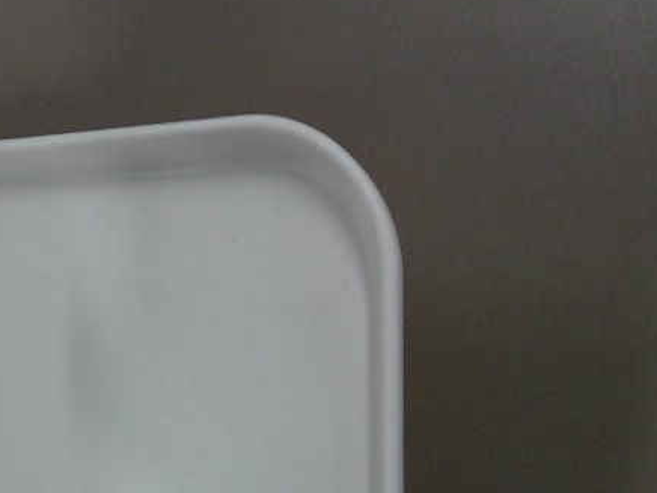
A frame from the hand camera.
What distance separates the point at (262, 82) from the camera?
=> ~22.7 cm
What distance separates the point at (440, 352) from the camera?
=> ~21.1 cm
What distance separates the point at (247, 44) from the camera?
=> ~22.8 cm
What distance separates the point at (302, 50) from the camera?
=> ~22.4 cm
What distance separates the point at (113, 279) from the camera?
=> ~20.0 cm
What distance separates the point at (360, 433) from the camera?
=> ~18.0 cm
